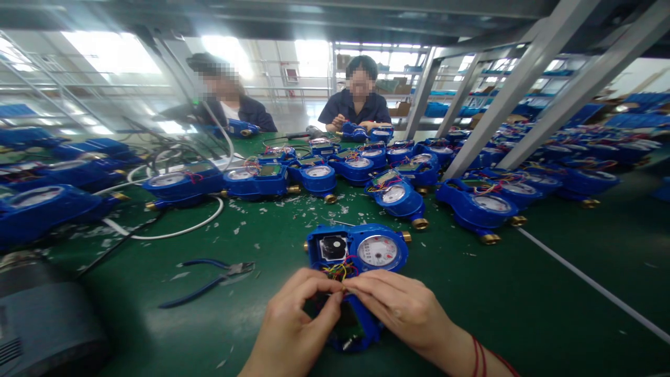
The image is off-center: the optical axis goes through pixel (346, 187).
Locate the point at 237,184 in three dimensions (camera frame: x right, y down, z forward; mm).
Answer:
(-255, -9, 379)

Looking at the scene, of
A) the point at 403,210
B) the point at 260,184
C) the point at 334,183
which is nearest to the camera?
the point at 403,210

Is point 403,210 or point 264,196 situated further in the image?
point 264,196

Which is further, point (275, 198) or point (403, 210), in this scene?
point (275, 198)

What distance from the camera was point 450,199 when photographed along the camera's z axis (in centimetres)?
37.3

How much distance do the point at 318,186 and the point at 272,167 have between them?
0.127 metres

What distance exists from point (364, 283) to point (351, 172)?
332 millimetres

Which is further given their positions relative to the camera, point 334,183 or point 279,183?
point 334,183

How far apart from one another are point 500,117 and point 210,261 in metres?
0.667

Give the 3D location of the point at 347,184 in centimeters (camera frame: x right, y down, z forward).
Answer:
(0.3, -1.3, 52.3)

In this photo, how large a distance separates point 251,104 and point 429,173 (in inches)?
49.78

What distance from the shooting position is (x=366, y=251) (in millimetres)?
244

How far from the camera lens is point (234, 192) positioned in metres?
0.406

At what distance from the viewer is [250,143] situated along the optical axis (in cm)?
86.1

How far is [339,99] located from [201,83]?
28.40 inches

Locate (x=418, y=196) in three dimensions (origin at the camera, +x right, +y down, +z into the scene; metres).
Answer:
(0.155, 0.027, 0.351)

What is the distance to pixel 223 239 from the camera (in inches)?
13.35

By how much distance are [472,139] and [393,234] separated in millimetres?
348

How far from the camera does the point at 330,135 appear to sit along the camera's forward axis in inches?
38.04

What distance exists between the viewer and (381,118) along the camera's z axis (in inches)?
43.56

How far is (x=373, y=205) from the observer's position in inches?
17.18

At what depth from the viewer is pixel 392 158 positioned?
20.65 inches

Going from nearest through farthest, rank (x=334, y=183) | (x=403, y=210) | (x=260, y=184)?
(x=403, y=210), (x=260, y=184), (x=334, y=183)
